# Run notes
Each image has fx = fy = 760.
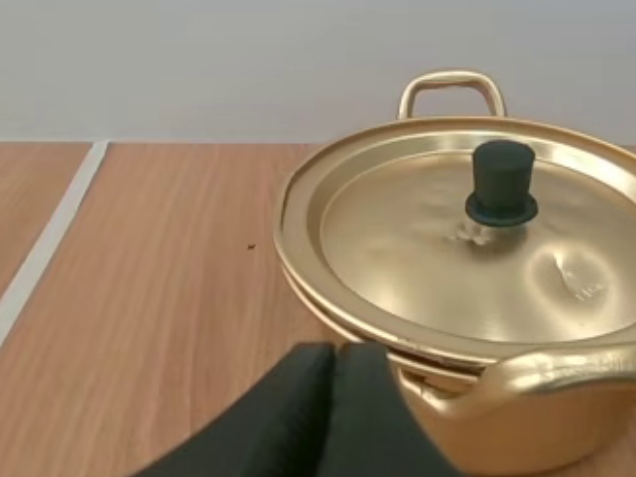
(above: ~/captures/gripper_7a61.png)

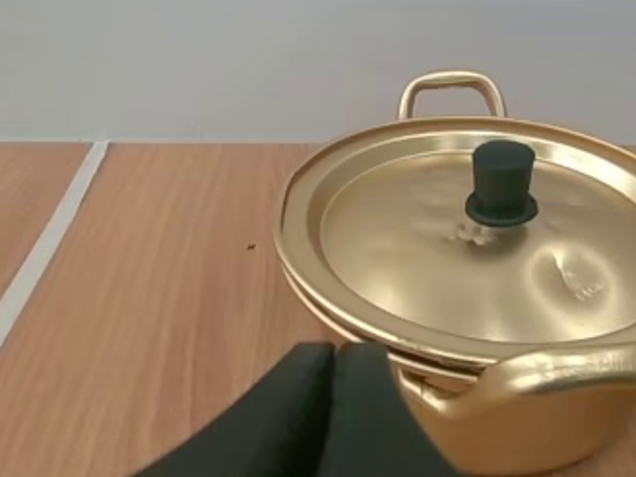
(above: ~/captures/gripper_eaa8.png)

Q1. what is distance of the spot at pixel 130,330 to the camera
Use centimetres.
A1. 34.7 cm

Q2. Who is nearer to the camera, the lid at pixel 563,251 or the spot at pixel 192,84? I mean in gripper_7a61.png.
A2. the lid at pixel 563,251

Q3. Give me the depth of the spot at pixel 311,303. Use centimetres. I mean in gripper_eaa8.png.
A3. 24.7 cm

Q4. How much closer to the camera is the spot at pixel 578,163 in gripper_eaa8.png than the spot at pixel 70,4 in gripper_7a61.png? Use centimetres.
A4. 12.7 cm

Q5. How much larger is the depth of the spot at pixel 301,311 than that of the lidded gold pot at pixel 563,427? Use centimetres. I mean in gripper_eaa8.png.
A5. 11.5 cm

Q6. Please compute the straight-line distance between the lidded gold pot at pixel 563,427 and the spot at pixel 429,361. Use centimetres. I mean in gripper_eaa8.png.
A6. 5.4 cm

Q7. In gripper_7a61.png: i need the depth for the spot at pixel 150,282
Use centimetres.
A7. 37.4 cm

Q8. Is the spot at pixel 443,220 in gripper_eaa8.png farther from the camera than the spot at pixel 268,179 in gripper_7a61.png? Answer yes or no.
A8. no

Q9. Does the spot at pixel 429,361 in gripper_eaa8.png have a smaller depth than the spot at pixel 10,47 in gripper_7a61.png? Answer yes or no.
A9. yes

